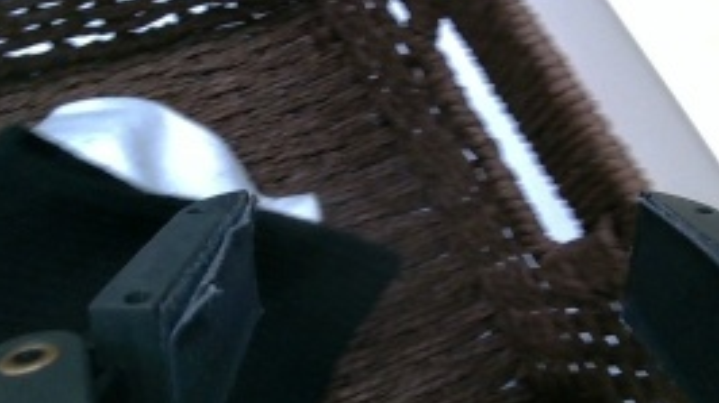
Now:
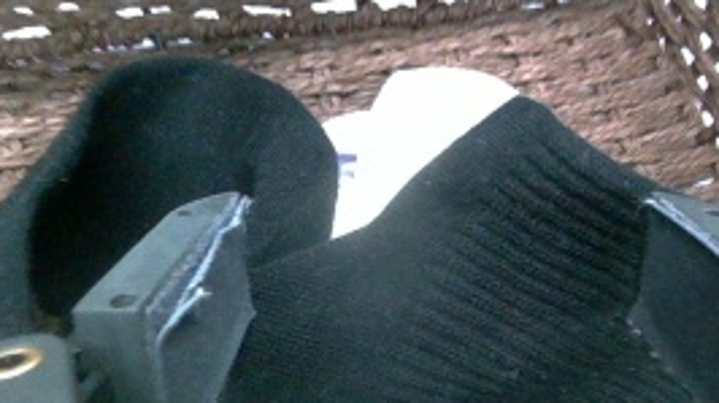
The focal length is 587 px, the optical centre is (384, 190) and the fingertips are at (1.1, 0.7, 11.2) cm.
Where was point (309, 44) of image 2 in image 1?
[8, 88]
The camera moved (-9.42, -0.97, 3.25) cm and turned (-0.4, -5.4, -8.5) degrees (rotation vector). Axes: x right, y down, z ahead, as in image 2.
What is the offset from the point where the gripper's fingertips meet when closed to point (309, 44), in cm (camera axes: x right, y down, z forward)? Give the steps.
Match in image 1: (8, 88)
Lens distortion: small
Corrected for the turn = (8, 88) rotated by (0.4, 5.4, 8.5) degrees = (99, 41)
Shift in x = 99 - 309 = -210 px
Pixels from centre = 99 - 384 = -285 px
Depth = (focal length · move right - pixels from centre · move ahead) / shift = (587 · (-9.42) - (-285) · 3.25) / (-210) = (-5529.54 - (-926.25)) / (-210) = -4603.29 / (-210) = 21.9 cm
Right of the camera = (x - centre x) · depth / focal length = (309 - 384) · 21.9 / 587 = -2.8 cm
Down from the camera = (y - centre y) · depth / focal length = (44 - 190) · 21.9 / 587 = -5.4 cm
Offset = (right, down, depth) - fingertips = (-2.8, -5.4, 21.9) - (1.1, 0.7, 11.2) = (-3.9, -6.1, 10.7) cm
Would the fingertips close on that exact spot? no
